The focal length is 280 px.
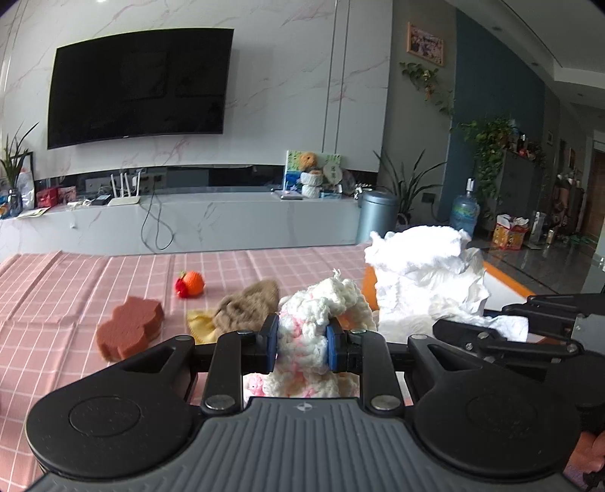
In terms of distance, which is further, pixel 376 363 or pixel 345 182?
pixel 345 182

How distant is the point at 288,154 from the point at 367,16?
4.255 feet

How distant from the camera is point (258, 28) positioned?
4.553 feet

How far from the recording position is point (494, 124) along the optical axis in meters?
2.070

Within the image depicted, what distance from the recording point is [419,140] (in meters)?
2.089

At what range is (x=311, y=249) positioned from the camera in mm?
725

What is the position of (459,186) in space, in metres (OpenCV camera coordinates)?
(1.524, -0.648, 2.384)

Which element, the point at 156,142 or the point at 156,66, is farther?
the point at 156,142

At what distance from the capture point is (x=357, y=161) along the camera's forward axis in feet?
6.507

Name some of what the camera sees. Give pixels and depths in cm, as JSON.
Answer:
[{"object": "desk", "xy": [76, 288], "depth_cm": 43.1}, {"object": "brown flower-shaped sponge", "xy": [129, 327], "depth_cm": 32.2}, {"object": "small orange ball", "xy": [191, 284], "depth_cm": 46.2}, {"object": "yellow cloth", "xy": [200, 322], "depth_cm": 39.3}]

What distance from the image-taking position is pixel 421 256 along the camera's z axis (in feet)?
0.567

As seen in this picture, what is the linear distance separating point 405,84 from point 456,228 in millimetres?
1371

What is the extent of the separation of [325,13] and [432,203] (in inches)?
72.94

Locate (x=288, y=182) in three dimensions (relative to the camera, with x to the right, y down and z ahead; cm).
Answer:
(-9.8, -47.1, 186.7)

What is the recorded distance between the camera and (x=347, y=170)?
1.990 meters

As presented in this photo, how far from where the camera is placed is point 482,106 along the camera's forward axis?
2.120 m

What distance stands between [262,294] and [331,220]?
4.839 ft

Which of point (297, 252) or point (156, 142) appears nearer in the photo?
point (297, 252)
